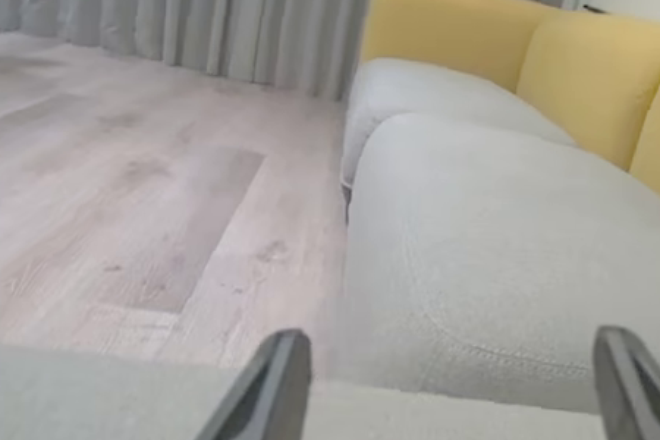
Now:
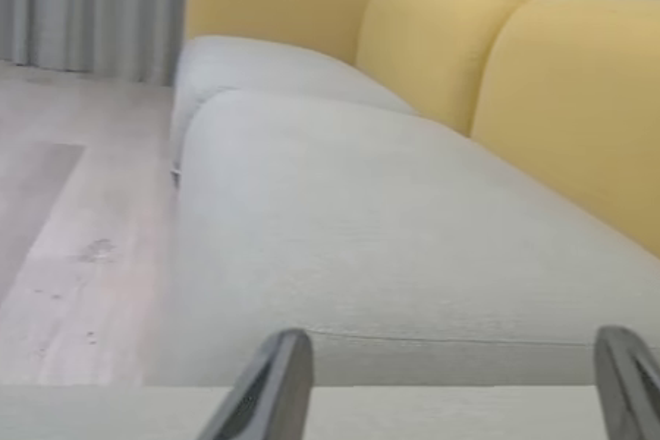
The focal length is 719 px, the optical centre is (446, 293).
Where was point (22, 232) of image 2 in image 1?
[209, 229]
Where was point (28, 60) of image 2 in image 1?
[219, 71]
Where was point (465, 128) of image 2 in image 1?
[625, 163]
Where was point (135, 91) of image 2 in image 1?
[310, 105]
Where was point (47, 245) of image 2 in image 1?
[230, 243]
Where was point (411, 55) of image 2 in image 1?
[575, 87]
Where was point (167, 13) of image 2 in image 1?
[344, 34]
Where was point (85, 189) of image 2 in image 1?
[263, 194]
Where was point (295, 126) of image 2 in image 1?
[467, 154]
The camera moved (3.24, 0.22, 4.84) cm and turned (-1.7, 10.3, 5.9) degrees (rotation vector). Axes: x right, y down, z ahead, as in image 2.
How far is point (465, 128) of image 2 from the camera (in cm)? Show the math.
Same point in image 1: (625, 163)
Lens distortion: small
With the camera's turn undone = (625, 163) rotated by (1.7, -10.3, -5.9) degrees = (478, 134)
Shift in x = 478 - 465 = 13 px
Pixels from centre = 478 - 446 = 32 px
Depth = (focal length * move right - pixels from centre * move ahead) / shift = (719 * 3.24 - 32 * 4.84) / 13 = (2329.56 - 154.88) / 13 = 2174.68 / 13 = 167.3 cm
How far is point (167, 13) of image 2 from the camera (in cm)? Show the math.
Same point in image 1: (344, 34)
Lens distortion: small
With the camera's turn undone = (344, 34) rotated by (1.7, -10.3, -5.9) degrees = (176, 16)
Shift in x = 176 - 167 = 9 px, too small to triangulate
Depth: about 321.2 cm
